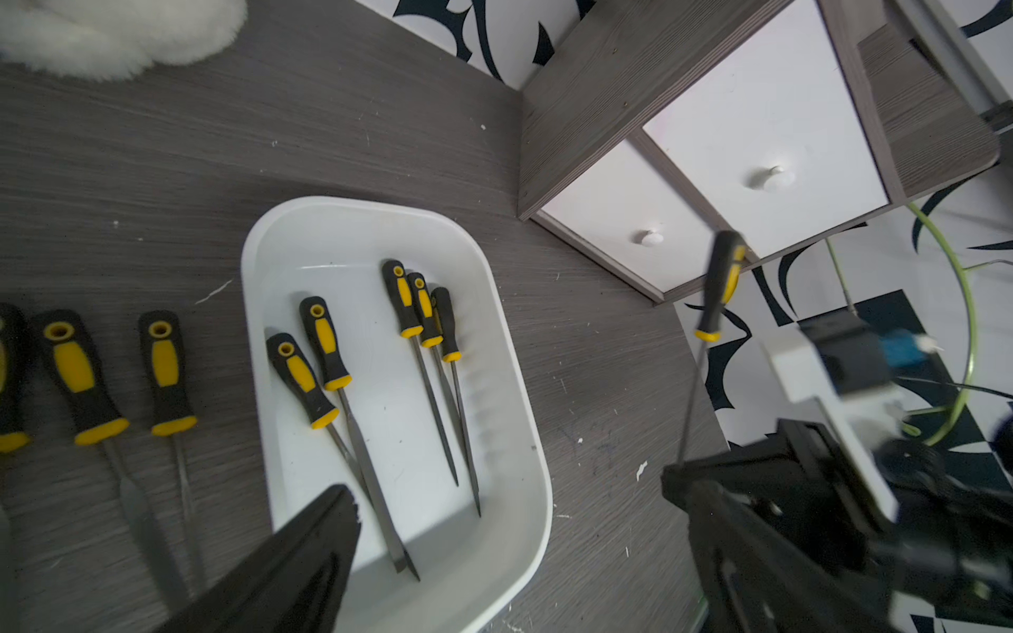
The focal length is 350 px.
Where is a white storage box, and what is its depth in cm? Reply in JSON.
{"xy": [318, 247], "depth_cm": 24.5}
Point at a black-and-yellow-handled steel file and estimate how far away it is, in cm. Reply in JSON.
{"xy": [163, 354], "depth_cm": 18.4}
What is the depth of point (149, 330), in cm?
18.3
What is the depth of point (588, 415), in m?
0.41
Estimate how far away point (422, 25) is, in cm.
45.5
